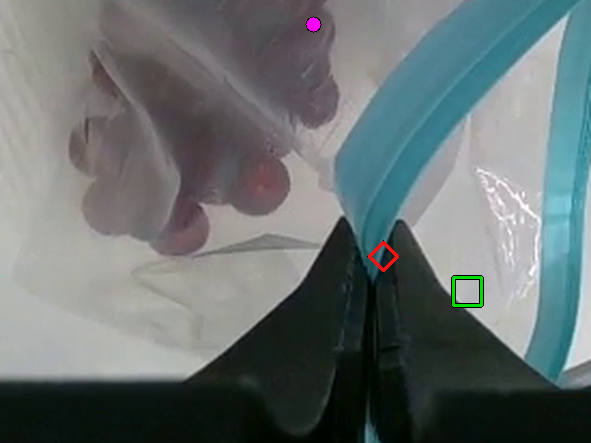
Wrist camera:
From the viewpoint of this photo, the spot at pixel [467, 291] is 37 cm away.
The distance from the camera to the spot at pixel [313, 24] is 29 cm.
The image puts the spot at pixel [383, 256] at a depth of 12 cm.
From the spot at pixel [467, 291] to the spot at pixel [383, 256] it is 26 cm.
